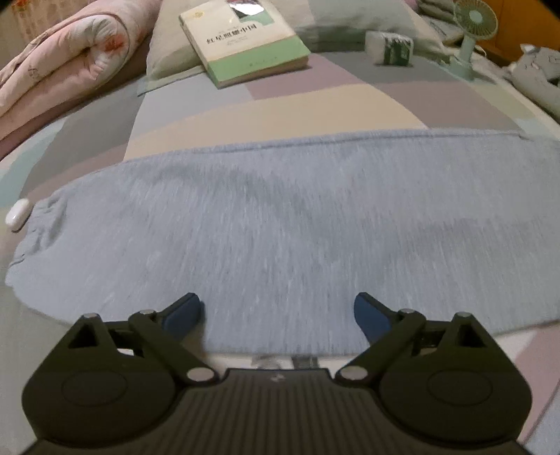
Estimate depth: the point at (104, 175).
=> 24.6cm.
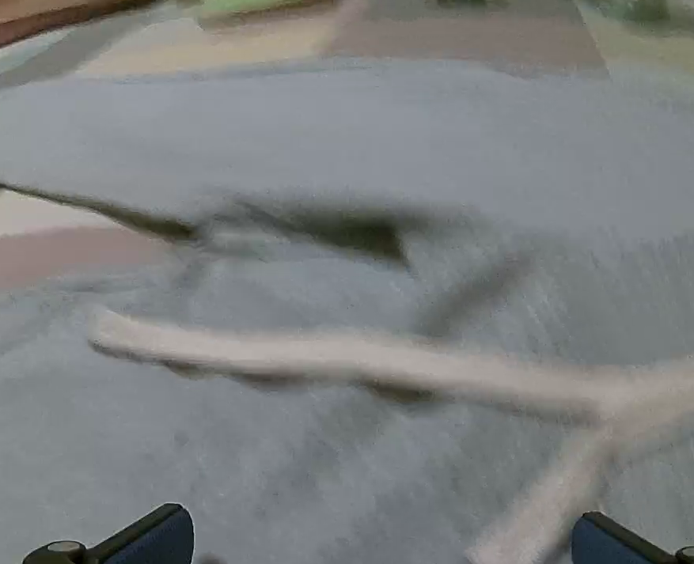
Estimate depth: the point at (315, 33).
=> 57.2cm.
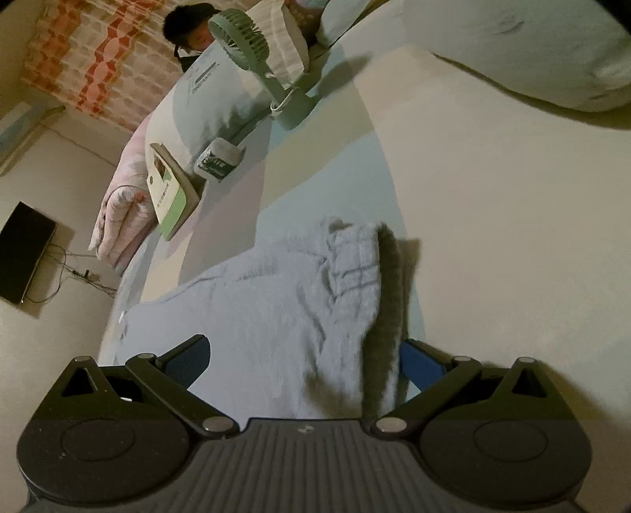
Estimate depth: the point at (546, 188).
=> 10.9cm.
